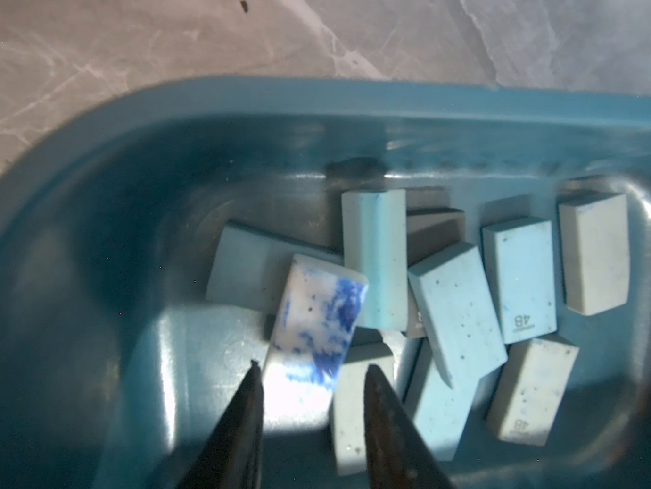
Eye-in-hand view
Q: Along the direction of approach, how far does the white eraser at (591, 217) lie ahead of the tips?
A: 5.0 cm
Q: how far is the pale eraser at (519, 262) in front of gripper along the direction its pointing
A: 3.9 cm
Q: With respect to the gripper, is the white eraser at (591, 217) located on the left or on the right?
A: right
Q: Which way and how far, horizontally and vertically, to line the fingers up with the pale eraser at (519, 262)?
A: right: 8.0 cm, then up: 1.2 cm
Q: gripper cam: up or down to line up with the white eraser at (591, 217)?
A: up
